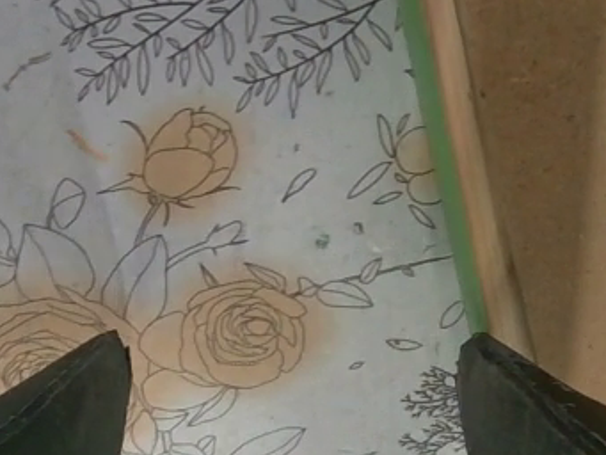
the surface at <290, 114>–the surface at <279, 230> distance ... 23 mm.
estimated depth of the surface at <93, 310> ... 154 mm.
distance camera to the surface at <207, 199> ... 148 mm.
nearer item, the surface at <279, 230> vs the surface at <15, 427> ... The surface at <15, 427>.
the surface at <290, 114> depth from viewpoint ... 143 mm.
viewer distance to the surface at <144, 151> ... 143 mm.
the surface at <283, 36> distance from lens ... 138 mm.
